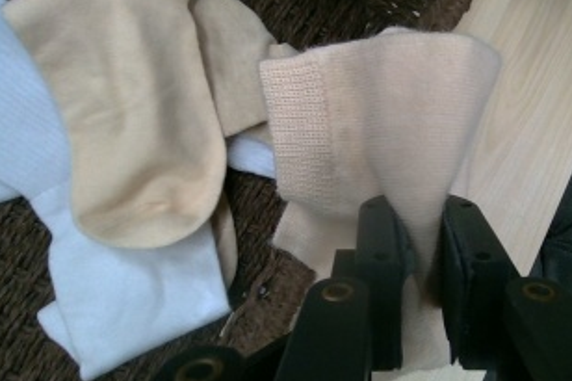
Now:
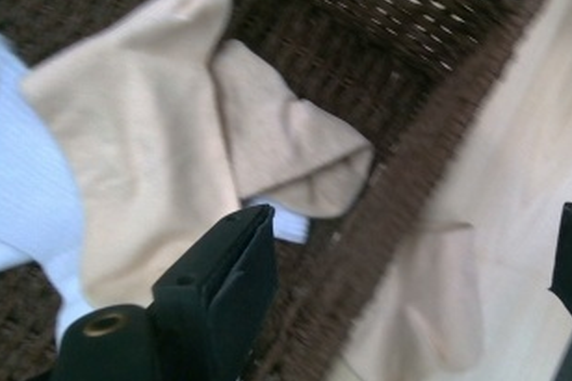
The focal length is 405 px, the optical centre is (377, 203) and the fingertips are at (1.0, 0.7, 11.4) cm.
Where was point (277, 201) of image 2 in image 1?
[259, 139]
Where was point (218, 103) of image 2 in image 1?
[200, 44]
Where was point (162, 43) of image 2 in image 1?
out of view
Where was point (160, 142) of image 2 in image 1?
[146, 76]
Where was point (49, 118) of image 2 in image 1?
[33, 47]
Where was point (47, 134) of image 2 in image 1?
[30, 66]
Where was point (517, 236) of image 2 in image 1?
[483, 178]
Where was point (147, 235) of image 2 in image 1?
[136, 167]
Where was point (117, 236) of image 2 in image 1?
[106, 170]
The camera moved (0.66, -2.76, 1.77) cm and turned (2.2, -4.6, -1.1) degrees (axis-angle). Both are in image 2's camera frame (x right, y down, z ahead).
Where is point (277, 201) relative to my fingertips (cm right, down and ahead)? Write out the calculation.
Match in image 1: (259, 139)
Lens distortion: small
Corrected for the turn = (259, 139) rotated by (-2.2, 4.6, 1.1) degrees = (295, 154)
Parallax in y = 154 − 201 = -47 px
Pixels from centre = 154 − 203 = -49 px
Depth = (focal length × move down − pixels from centre × move ahead) / parallax = (405 × (-2.76) − (-49) × 1.77) / (-47) = (-1117.8 − (-86.73)) / (-47) = -1031.07 / (-47) = 21.9 cm
Right of the camera = (x − centre x) × depth / focal length = (277 − 377) × 21.9 / 405 = -5.4 cm
Down from the camera = (y − centre y) × depth / focal length = (201 − 203) × 21.9 / 405 = -0.1 cm
From the fingertips = (right, down, depth) − fingertips = (-5.4, -0.1, 21.9) − (1.0, 0.7, 11.4) = (-6.4, -0.8, 10.5) cm
If I closed now, would that point be between the fingertips? no
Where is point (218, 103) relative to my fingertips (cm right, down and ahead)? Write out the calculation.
Match in image 1: (200, 44)
Lens distortion: small
Corrected for the turn = (200, 44) rotated by (-2.2, 4.6, 1.1) degrees = (242, 63)
Parallax in y = 63 − 103 = -40 px
Pixels from centre = 63 − 203 = -140 px
Depth = (focal length × move down − pixels from centre × move ahead) / parallax = (405 × (-2.76) − (-140) × 1.77) / (-40) = (-1117.8 − (-247.8)) / (-40) = -870 / (-40) = 21.8 cm
Right of the camera = (x − centre x) × depth / focal length = (218 − 377) × 21.8 / 405 = -8.6 cm
Down from the camera = (y − centre y) × depth / focal length = (103 − 203) × 21.8 / 405 = -5.4 cm
From the fingertips = (right, down, depth) − fingertips = (-8.6, -5.4, 21.8) − (1.0, 0.7, 11.4) = (-9.6, -6.1, 10.4) cm
If I closed now, would that point be between the fingertips? no
